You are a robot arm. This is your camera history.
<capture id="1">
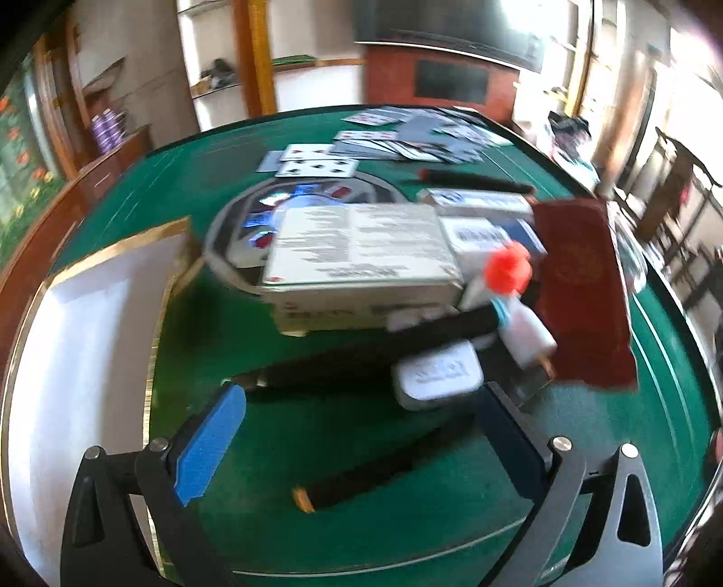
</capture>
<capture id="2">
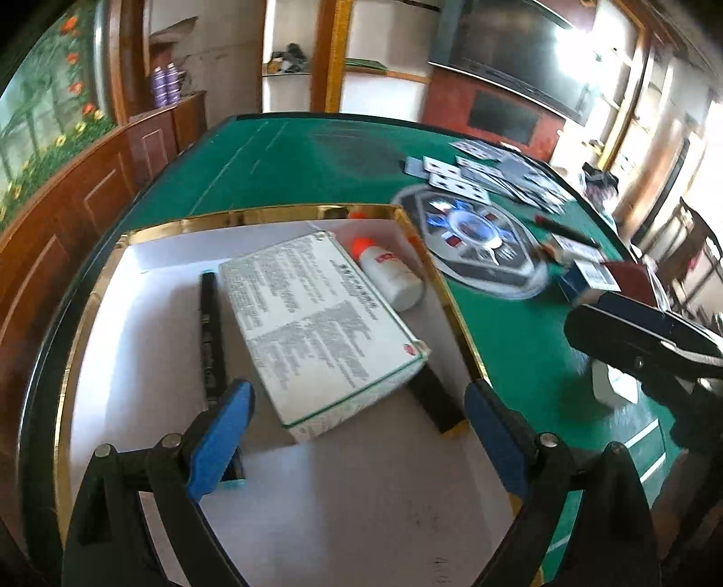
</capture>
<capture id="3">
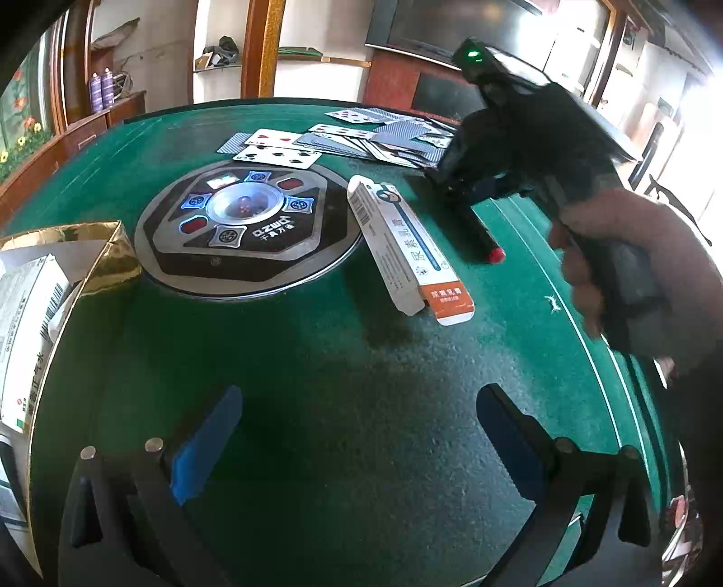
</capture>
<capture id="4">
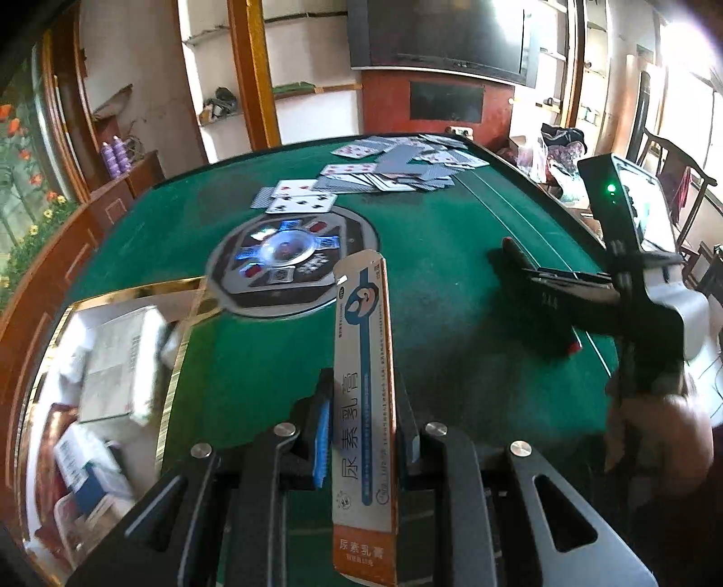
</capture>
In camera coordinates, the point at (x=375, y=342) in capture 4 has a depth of 10.4 cm.
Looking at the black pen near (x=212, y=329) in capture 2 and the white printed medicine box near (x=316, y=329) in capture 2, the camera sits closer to the white printed medicine box.
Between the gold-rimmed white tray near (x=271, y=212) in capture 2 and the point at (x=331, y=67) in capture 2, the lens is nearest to the gold-rimmed white tray near (x=271, y=212) in capture 2.
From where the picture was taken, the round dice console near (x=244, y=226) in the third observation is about 18.3 cm away.
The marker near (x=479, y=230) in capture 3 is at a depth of 22.2 cm.
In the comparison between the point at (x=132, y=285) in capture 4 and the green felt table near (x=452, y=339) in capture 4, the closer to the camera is the green felt table near (x=452, y=339) in capture 4.
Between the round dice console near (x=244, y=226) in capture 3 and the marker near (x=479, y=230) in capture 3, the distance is 19.2 cm.
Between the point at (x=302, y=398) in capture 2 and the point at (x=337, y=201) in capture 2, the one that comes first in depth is the point at (x=302, y=398) in capture 2.
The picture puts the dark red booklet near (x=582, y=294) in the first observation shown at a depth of 14.2 cm.
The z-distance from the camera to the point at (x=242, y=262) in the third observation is 16.2 cm.
